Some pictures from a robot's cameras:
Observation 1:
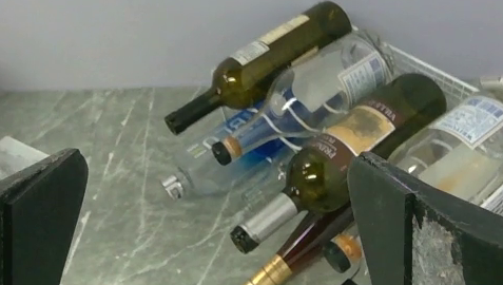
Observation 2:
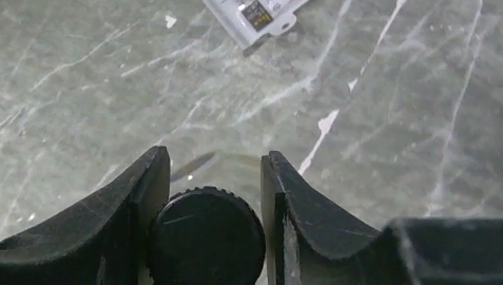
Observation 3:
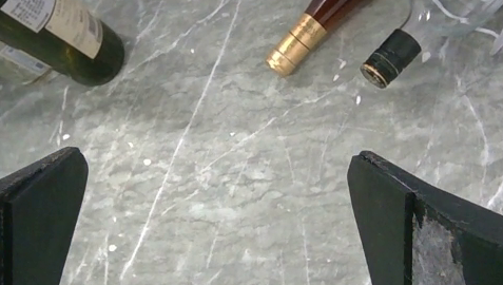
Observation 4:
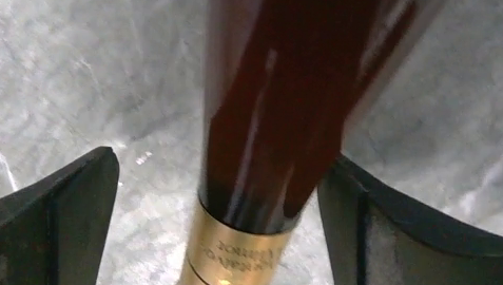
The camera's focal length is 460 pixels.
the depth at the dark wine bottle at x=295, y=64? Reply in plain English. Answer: Roughly 11.8 cm from the viewpoint.
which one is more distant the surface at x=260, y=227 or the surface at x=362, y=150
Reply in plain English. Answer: The surface at x=362, y=150 is the more distant one.
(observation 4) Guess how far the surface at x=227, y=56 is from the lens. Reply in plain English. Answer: About 12.6 cm.
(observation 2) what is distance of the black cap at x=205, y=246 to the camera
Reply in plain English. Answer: The depth is 11.8 cm.
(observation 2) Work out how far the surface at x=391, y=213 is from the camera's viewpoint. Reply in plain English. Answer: Close to 33.8 cm.
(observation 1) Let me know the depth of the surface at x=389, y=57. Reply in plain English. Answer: Its depth is about 57.1 cm.
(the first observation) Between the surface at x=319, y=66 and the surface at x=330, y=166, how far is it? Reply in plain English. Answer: It comes to 16.5 cm.
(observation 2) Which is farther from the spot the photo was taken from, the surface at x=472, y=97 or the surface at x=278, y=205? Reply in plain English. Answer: The more distant is the surface at x=472, y=97.
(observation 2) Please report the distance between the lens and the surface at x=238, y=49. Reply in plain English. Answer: The surface at x=238, y=49 sits about 39.7 cm away.
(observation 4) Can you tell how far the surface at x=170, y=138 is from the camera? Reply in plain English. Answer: About 15.6 cm.
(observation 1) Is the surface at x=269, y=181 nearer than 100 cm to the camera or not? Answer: yes
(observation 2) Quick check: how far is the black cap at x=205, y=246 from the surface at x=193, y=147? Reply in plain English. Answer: I'd say 27.5 cm.
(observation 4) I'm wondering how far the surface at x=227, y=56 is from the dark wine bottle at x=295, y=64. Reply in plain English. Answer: About 2.0 cm, straight-line.
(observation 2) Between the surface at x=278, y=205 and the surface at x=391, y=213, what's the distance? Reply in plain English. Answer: Looks like 25.6 cm.
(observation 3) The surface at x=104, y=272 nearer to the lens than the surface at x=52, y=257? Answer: no
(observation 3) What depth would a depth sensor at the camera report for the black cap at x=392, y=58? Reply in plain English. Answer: I'd estimate 38.5 cm.
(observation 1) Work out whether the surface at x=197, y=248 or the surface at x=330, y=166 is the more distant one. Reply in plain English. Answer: The surface at x=197, y=248, by depth.
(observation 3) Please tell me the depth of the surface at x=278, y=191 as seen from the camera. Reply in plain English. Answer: 44.5 cm, roughly.
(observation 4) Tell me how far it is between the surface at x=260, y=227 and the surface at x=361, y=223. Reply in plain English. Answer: That's roughly 3.0 cm.
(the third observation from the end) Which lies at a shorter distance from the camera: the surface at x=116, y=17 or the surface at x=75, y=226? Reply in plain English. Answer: Going with the surface at x=75, y=226.
